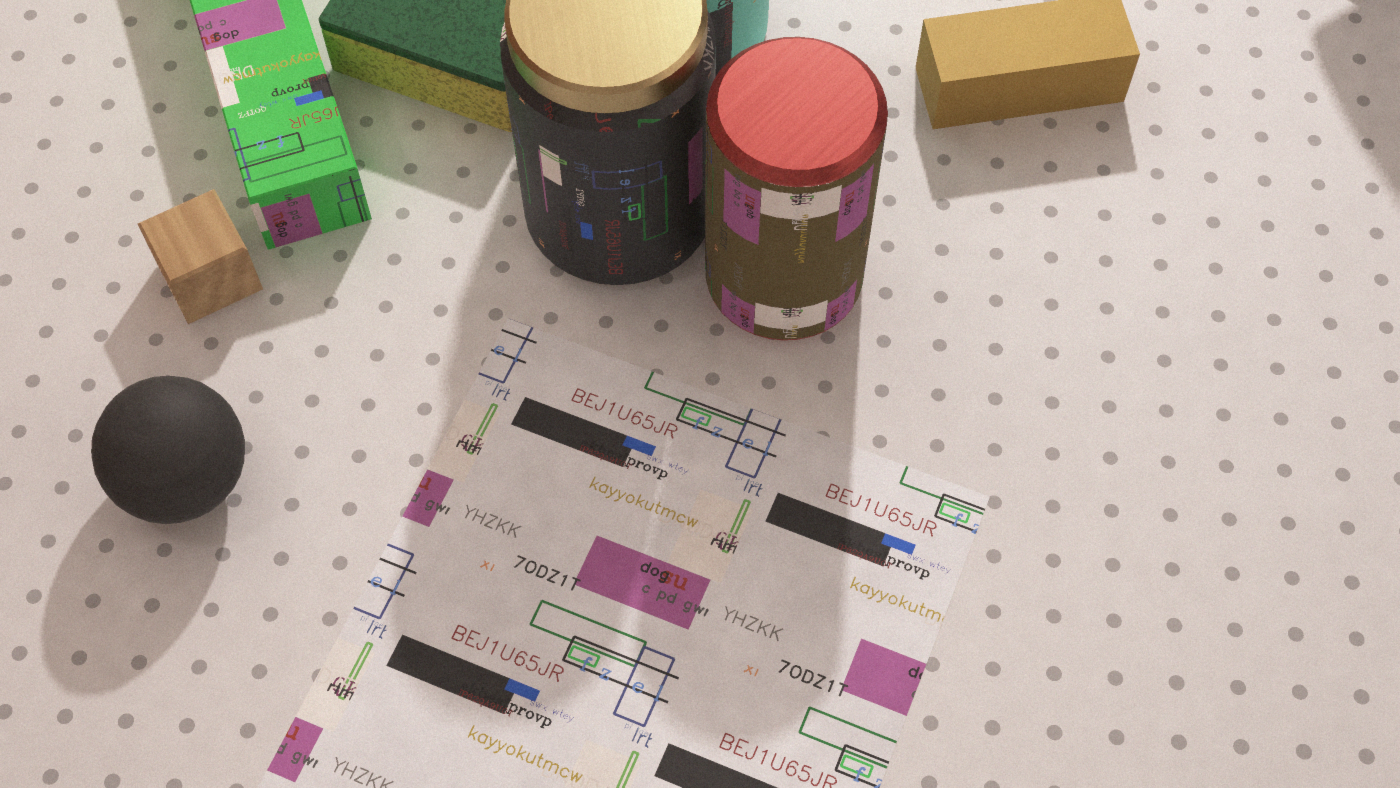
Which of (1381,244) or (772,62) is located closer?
(772,62)

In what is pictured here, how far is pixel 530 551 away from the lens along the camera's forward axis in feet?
2.404

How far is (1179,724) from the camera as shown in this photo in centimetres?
70.1

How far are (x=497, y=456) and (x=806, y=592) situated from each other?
135 millimetres

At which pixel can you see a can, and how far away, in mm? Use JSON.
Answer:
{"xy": [791, 185], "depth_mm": 670}

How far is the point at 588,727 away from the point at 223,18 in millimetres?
342

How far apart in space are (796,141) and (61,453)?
32.1 cm

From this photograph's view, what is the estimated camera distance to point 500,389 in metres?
0.765

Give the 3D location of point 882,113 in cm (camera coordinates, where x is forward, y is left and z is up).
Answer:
(68.2, -6.6, 10.1)

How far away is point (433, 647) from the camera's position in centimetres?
71.5

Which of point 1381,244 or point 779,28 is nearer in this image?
point 1381,244

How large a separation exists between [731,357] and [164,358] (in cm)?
23.2

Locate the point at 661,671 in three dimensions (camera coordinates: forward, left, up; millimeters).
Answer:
(710, 15, -105)

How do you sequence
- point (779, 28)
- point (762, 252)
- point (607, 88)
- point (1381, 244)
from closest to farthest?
point (607, 88)
point (762, 252)
point (1381, 244)
point (779, 28)

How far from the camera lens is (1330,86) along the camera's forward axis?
2.739ft

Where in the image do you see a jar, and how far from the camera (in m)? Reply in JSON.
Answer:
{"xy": [610, 130], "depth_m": 0.684}

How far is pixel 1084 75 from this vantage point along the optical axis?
80.8 centimetres

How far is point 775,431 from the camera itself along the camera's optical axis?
0.757 metres

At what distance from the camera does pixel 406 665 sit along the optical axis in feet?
2.334
